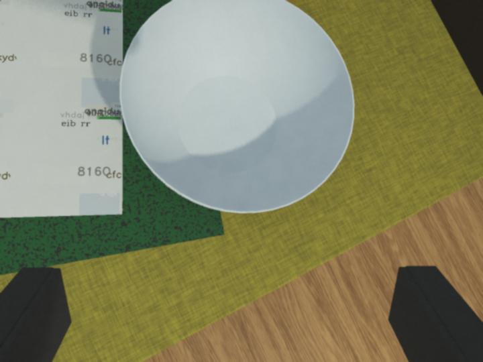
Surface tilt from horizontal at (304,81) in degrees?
53
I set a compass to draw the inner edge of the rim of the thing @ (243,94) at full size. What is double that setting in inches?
6.4
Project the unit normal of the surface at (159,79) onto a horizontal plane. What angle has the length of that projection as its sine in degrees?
51
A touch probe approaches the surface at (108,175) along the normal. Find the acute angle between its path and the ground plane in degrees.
90
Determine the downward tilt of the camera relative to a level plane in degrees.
75
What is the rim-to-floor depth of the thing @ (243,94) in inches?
2.5
